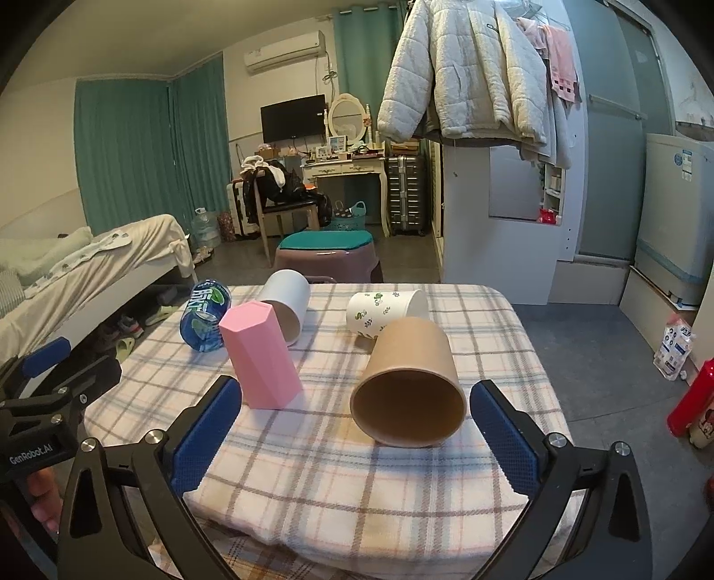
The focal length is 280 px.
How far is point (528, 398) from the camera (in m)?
0.225
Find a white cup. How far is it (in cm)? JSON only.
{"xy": [288, 310], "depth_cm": 31.7}
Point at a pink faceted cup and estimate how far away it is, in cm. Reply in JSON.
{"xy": [261, 357], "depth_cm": 22.8}
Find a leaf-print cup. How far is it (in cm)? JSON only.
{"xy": [384, 311], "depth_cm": 29.4}
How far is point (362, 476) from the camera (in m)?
0.185
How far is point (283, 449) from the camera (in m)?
0.211
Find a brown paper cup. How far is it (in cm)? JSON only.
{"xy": [410, 386], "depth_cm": 25.6}
